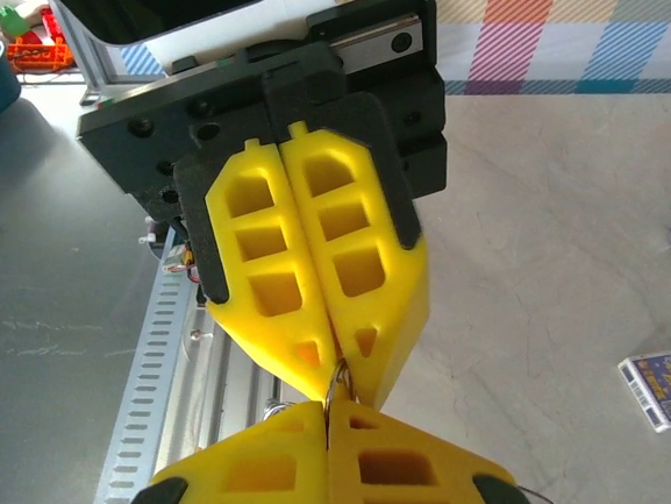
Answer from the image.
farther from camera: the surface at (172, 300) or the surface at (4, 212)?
surface at (4, 212)
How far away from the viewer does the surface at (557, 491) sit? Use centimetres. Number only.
34.8
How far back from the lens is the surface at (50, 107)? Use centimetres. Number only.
64.3
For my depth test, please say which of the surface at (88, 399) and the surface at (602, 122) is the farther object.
surface at (602, 122)
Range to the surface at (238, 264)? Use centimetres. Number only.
10.0
